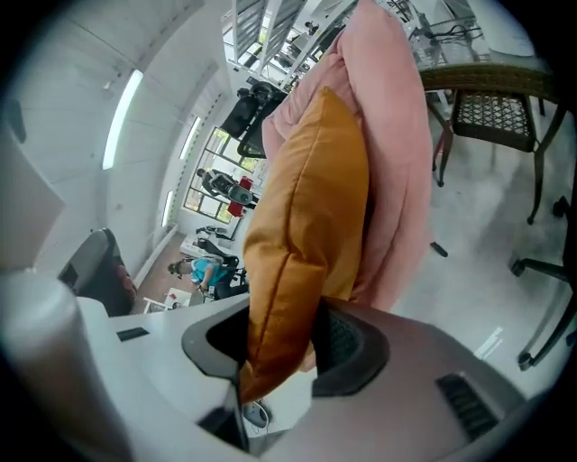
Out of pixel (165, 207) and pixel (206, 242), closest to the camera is pixel (206, 242).
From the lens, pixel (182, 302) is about 2.5 meters away.
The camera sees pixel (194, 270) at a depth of 1.8 meters.
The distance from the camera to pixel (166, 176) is 2.8 meters.
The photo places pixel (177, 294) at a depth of 2.6 meters.
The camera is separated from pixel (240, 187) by 2.5 meters.
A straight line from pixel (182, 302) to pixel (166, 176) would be 3.3 meters long.
